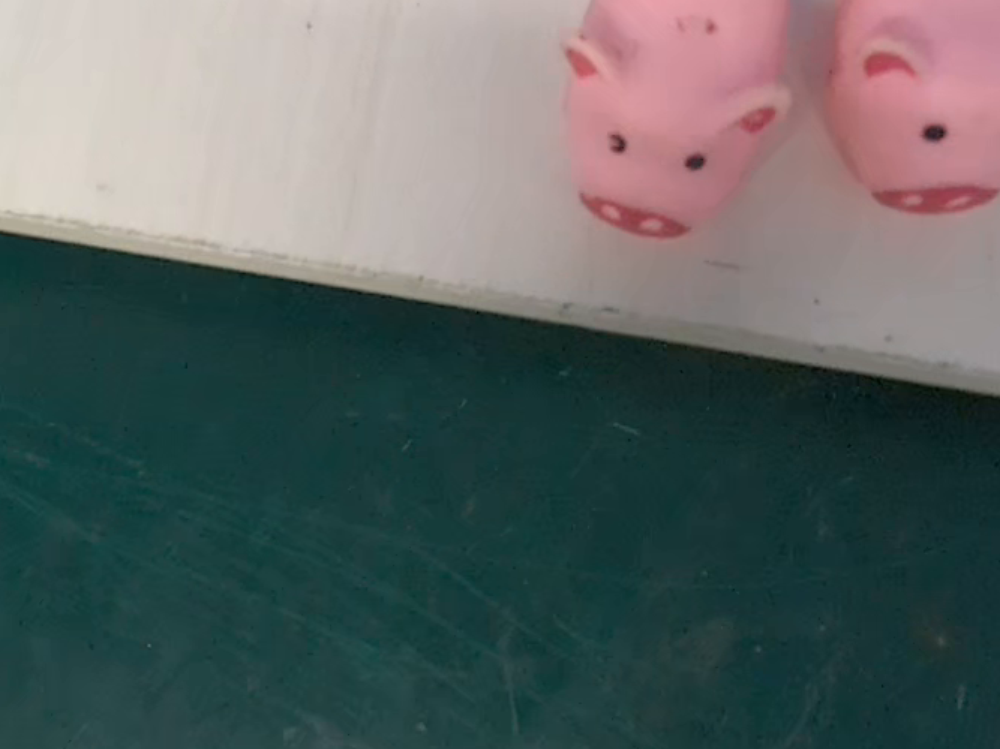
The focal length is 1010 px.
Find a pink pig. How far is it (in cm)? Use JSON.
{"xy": [679, 47], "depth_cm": 14.6}
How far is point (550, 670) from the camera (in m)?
0.215
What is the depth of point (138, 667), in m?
0.221
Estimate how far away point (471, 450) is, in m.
0.224
